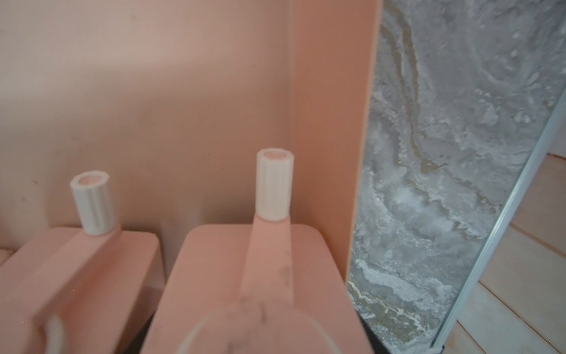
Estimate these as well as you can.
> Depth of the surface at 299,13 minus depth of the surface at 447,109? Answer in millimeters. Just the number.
-39
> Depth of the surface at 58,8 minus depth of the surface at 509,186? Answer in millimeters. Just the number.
-84
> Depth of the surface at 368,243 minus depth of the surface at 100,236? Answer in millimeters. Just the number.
68
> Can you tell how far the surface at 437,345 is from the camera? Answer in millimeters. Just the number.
241
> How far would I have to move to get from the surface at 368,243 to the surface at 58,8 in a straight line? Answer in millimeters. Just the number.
177
